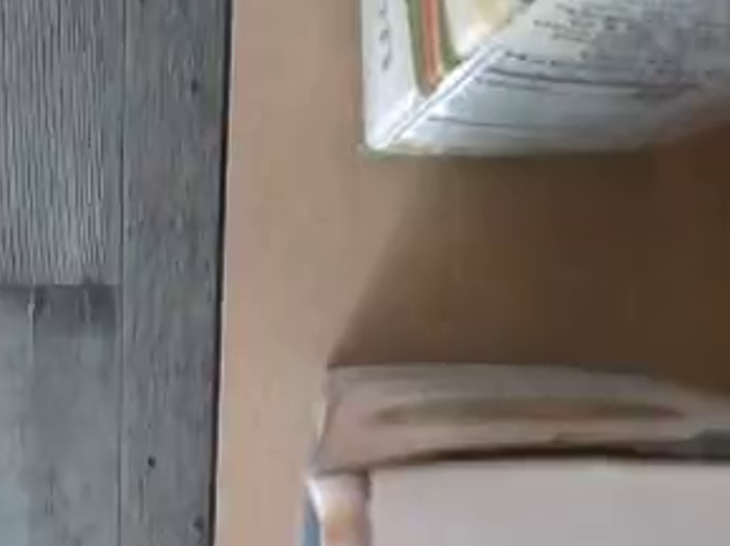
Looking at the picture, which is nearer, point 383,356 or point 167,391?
point 383,356

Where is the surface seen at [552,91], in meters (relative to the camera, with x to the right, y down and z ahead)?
(0.029, -0.028, 0.232)

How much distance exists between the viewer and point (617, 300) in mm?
329

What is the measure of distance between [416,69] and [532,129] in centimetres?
3.6

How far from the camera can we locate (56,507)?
39.4 centimetres

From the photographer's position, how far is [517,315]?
1.073ft

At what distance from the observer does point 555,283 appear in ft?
1.077

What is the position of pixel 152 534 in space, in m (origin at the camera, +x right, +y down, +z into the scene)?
(-0.056, 0.068, 0.396)

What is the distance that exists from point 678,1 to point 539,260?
0.527ft

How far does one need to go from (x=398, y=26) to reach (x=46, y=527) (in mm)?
193

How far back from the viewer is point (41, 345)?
0.396 meters

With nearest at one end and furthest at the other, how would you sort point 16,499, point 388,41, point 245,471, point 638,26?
point 638,26 < point 388,41 < point 245,471 < point 16,499

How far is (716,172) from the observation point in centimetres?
33.3

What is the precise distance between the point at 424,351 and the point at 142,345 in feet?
0.334

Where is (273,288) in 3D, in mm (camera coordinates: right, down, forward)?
(-20, 3, 324)

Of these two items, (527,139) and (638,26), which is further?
(527,139)

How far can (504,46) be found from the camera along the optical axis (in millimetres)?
203

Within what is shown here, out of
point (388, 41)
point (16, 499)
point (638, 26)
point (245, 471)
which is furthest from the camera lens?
point (16, 499)

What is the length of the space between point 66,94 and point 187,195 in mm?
42

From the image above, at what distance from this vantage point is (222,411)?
1.066 feet

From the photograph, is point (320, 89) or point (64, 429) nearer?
point (320, 89)

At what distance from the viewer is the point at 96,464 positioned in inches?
15.59
